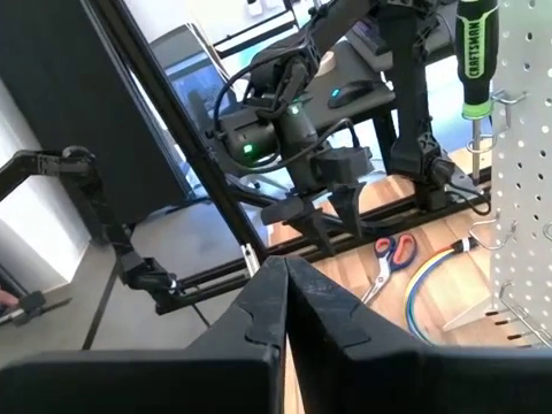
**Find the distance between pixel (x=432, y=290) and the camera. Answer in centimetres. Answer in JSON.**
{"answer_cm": 62.6}

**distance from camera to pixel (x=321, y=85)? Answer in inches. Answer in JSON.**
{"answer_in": 45.9}

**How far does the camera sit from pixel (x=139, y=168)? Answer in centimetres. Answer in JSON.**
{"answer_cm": 264.5}

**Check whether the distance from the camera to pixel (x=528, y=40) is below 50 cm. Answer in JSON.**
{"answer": true}

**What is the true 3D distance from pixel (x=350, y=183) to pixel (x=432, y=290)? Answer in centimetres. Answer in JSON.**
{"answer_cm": 25.8}

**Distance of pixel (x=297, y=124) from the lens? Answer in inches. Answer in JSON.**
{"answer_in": 18.5}

